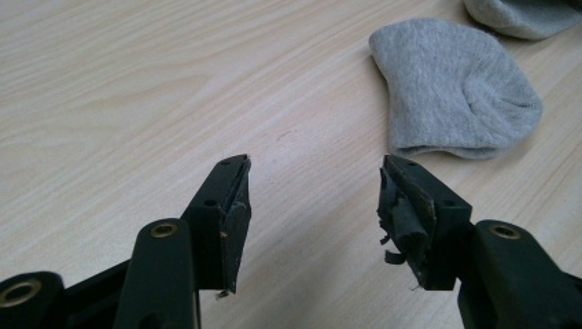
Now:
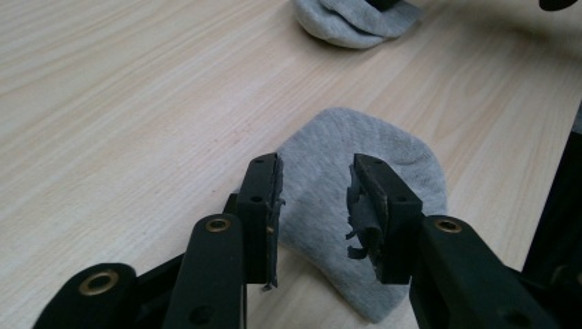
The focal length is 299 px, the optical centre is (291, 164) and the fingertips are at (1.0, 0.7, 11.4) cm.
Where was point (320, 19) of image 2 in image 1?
[503, 7]
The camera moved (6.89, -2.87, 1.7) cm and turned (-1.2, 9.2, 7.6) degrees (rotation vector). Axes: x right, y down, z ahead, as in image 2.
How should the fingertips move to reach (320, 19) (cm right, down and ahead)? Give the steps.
In image 1: (503, 7)
Lens distortion: small
Corrected for the turn = (503, 7) rotated by (1.2, -9.2, -7.6) degrees = (419, -9)
Parallax in x = 419 − 320 = 99 px
Pixels from centre = 419 − 291 = 128 px
Depth = (focal length × move right − pixels from centre × move ahead) ÷ parallax = (299 × 6.89 − 128 × 1.7) ÷ 99 = (2060.11 − 217.6) ÷ 99 = 1842.51 ÷ 99 = 18.6 cm
Right of the camera = (x − centre x) × depth ÷ focal length = (320 − 291) × 18.6 ÷ 299 = 1.8 cm
Down from the camera = (y − centre y) × depth ÷ focal length = (19 − 164) × 18.6 ÷ 299 = -9.0 cm
Offset = (right, down, depth) − fingertips = (1.8, -9.0, 18.6) − (1.0, 0.7, 11.4) = (0.8, -9.7, 7.2) cm
Between the fingers? no
